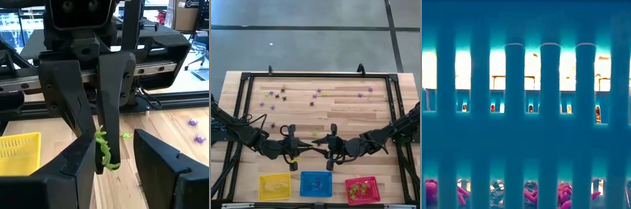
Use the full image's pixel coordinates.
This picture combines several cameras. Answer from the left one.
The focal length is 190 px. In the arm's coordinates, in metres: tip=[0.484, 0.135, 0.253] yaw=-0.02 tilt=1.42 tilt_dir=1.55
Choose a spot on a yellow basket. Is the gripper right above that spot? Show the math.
Yellow basket: at (9, 154)
Where the gripper would land: (116, 151)
Error right in the image: about -0.218 m
Error up in the image: about 0.231 m
Image right, in the arm's axes = (cos(yaw), sin(yaw)) = (cos(-0.02), sin(-0.02)) = (1.000, -0.020)
Image up, in the arm's axes = (-sin(yaw), cos(yaw)) = (0.020, 1.000)
Move = error right * image right + error up * image up = -0.218 * (1.000, -0.020) + 0.231 * (0.020, 1.000) = (-0.213, 0.235) m
Goal = tip + move = (0.484, 0.135) + (-0.213, 0.235) = (0.271, 0.370) m
Length of the move = sqrt((-0.213)^2 + 0.235^2) = 0.317 m
Lined up (within 0.02 m)? 0.317 >= 0.02, so no
